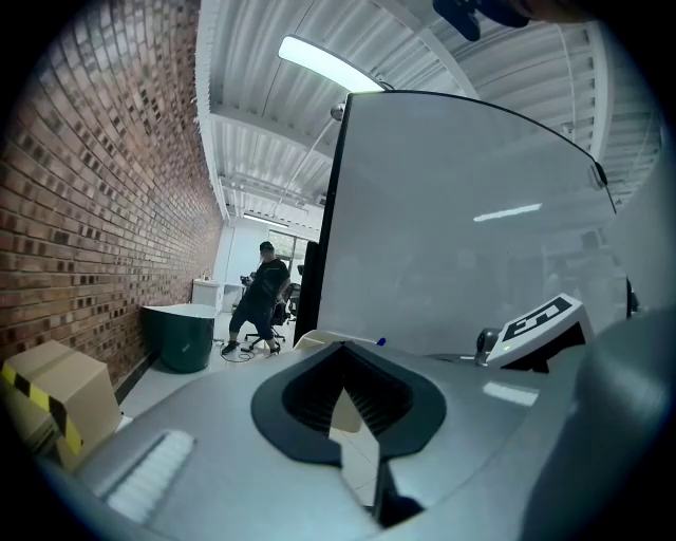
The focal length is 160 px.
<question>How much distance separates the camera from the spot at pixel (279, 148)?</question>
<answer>The camera's distance to the spot at pixel (279, 148) comes out to 1.98 m.</answer>
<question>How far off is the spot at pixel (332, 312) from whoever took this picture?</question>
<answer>The spot at pixel (332, 312) has a depth from the camera of 0.29 m.</answer>
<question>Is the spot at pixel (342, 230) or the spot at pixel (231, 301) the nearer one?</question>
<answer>In the depth comparison of the spot at pixel (342, 230) and the spot at pixel (231, 301), the closer one is the spot at pixel (342, 230).</answer>
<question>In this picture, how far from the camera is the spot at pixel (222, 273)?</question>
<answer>The depth of the spot at pixel (222, 273) is 3.51 m.</answer>
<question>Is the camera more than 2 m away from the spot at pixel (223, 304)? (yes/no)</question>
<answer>Yes.</answer>
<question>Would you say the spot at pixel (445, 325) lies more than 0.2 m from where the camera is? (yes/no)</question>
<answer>Yes.</answer>
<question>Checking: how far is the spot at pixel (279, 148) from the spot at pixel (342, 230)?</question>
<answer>Straight-line distance, the spot at pixel (279, 148) to the spot at pixel (342, 230): 2.57 m.</answer>
